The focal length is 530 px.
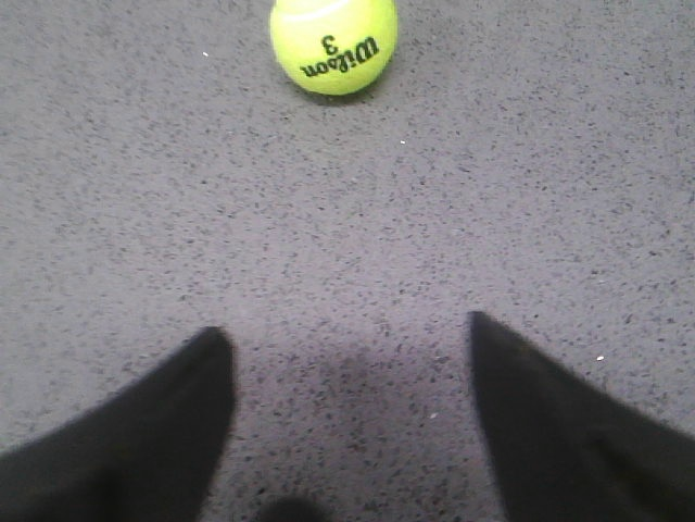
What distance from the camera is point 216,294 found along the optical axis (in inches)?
9.97

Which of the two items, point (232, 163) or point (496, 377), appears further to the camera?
point (232, 163)

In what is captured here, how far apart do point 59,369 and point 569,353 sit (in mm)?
226

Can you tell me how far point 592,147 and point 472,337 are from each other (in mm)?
213

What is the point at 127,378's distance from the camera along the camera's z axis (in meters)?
0.24

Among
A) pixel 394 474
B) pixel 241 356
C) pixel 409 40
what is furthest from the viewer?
pixel 409 40

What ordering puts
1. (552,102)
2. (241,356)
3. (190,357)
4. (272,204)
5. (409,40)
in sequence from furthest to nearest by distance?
(409,40), (552,102), (272,204), (241,356), (190,357)

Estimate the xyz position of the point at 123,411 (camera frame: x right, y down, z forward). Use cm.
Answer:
(-3.4, 2.6, 8.0)

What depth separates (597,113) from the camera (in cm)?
30.1

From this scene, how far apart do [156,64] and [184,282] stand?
14.6 cm

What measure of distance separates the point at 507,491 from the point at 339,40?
8.66 inches

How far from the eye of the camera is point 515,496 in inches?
3.72

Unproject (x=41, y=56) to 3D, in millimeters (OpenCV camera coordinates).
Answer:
(-187, -110, 328)

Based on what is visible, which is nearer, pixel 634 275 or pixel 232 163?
pixel 634 275

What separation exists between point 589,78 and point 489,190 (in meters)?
0.10

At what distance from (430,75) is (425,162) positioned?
0.06 m

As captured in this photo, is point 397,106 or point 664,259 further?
point 397,106

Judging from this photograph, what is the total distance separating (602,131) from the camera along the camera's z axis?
11.63 inches

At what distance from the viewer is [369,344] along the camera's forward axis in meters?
0.24

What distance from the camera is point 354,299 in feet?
0.82

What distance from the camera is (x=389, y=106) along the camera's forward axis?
12.04 inches

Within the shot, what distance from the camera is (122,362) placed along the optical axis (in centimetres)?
23.9

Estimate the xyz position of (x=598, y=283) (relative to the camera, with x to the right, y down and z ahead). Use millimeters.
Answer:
(118, 22, 253)
